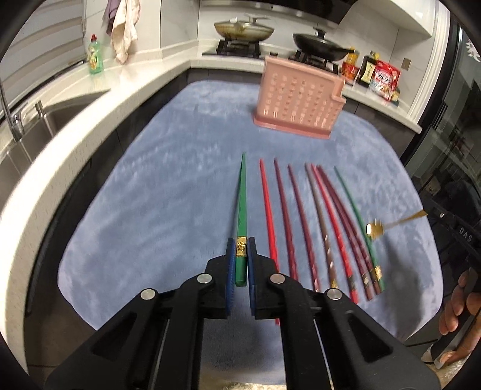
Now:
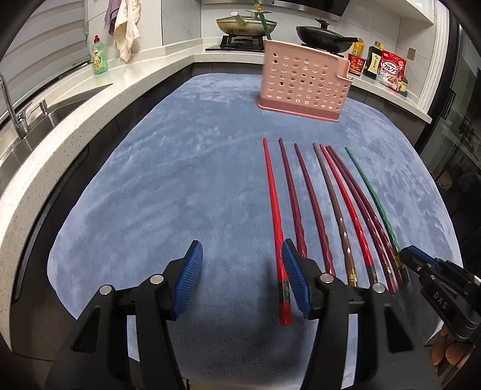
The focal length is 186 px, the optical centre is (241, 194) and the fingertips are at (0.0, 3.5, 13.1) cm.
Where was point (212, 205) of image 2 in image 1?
[216, 225]
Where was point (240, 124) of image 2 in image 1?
[238, 141]
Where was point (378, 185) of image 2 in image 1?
[362, 202]
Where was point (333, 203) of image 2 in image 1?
[320, 222]
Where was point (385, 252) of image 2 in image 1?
[365, 264]
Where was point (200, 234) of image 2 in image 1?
[207, 251]
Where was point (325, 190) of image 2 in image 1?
[313, 210]
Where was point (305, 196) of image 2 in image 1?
[296, 216]
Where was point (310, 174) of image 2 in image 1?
[301, 195]
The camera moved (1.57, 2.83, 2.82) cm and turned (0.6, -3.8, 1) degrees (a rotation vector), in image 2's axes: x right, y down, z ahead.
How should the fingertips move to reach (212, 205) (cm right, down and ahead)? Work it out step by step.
In image 1: (216, 225)
Lens distortion: small
Without the rotation = (216, 225) rotated by (-0.6, 3.8, -1) degrees = (229, 227)
Parallax in y = 227 - 205 = 22 px
Pixels from centre = 227 - 194 = 33 px
Depth = (focal length * move down - pixels from centre * move ahead) / parallax = (186 * 2.83 - 33 * 2.82) / 22 = (526.38 - 93.06) / 22 = 433.32 / 22 = 19.7 cm
Right of the camera = (x - centre x) * depth / focal length = (212 - 241) * 19.7 / 186 = -3.1 cm
Down from the camera = (y - centre y) * depth / focal length = (205 - 194) * 19.7 / 186 = 1.2 cm
Offset = (right, down, depth) - fingertips = (-3.1, 1.2, 19.7) - (0.0, 3.5, 13.1) = (-3.1, -2.3, 6.6) cm
Between the fingers? no
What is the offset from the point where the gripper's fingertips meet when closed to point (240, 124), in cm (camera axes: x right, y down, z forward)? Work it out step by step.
In image 1: (238, 141)
Lens distortion: too large to triangulate
Depth by eye ~ 29.5 cm
Right of the camera ~ -0.1 cm
Down from the camera ~ -11.9 cm
Offset = (right, down, depth) - fingertips = (-0.1, -11.9, 29.5) - (0.0, 3.5, 13.1) = (-0.1, -15.4, 16.4) cm
Between the fingers? no
